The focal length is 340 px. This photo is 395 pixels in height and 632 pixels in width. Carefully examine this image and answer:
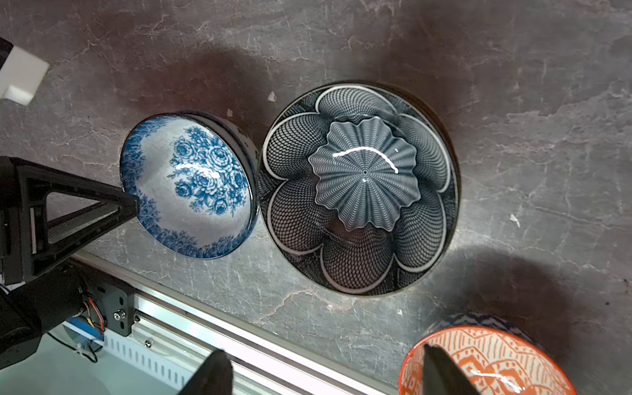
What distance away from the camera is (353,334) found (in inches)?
13.54

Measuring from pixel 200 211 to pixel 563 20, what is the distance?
30.2 centimetres

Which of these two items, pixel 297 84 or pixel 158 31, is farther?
pixel 158 31

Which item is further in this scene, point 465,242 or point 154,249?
point 154,249

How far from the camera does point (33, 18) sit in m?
0.379

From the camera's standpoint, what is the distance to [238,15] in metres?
0.292

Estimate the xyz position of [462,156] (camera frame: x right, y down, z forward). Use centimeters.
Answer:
(11.3, -3.0, 26.0)

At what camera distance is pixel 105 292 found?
17.78 inches

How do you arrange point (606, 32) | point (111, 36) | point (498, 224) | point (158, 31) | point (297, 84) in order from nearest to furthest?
point (606, 32) → point (498, 224) → point (297, 84) → point (158, 31) → point (111, 36)

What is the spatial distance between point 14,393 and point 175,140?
26.19 inches

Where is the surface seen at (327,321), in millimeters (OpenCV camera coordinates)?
(11, 115, 351)

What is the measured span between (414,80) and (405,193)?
92mm

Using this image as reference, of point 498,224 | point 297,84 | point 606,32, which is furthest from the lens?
point 297,84

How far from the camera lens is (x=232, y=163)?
0.277 meters

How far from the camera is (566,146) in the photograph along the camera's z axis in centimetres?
23.4

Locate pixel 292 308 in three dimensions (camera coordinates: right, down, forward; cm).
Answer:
(-2.5, 10.6, 36.3)

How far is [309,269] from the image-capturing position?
21.4cm

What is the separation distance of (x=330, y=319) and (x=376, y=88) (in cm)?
24.5

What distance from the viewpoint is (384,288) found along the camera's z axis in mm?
199

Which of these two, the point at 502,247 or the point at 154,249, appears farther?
the point at 154,249

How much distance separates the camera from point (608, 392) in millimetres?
273

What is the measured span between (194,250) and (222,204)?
47 millimetres

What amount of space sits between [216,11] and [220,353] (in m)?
0.288
